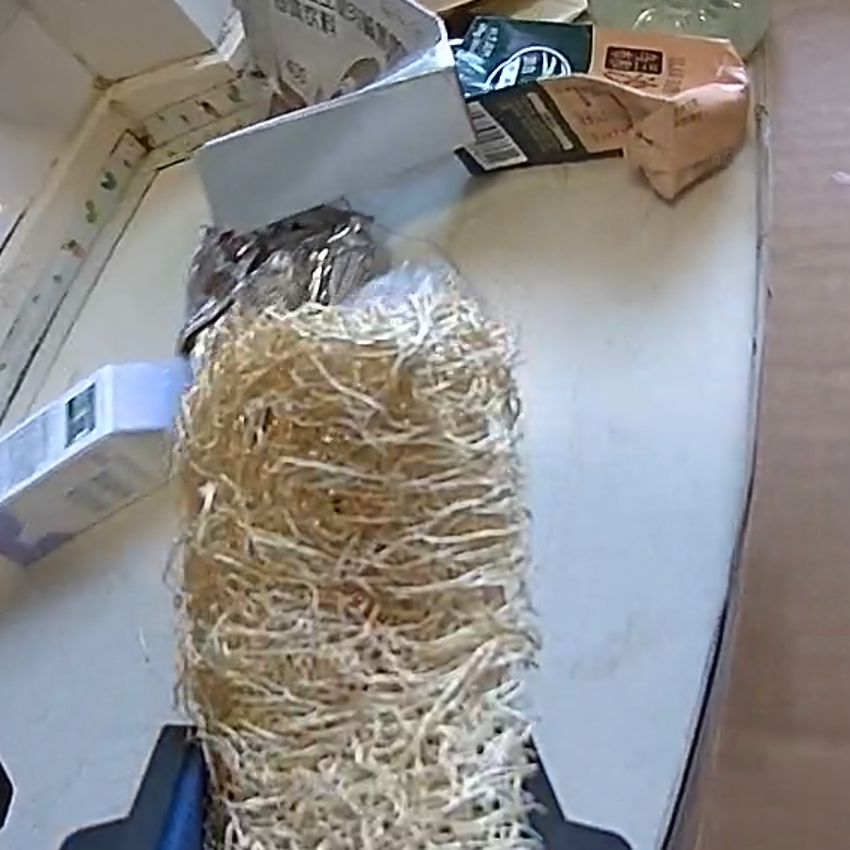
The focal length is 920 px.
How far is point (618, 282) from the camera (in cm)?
27.4
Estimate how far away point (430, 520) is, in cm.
10.2
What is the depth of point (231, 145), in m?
0.281
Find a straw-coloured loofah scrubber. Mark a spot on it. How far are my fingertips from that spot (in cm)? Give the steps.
Where the fingertips would meet: pixel (351, 764), depth ≈ 12.9 cm
Straw-coloured loofah scrubber: pixel (356, 620), depth ≈ 10.1 cm
Forward = object depth - fingertip depth = 10.1 - 12.9 = -2.8 cm
Right of the fingertips ≈ 0.0 cm
Down from the fingertips ≈ -2.4 cm
Total distance = sqrt(forward^2 + right^2 + down^2) = sqrt((-2.8)^2 + 0.0^2 + (-2.4)^2) = 3.7 cm
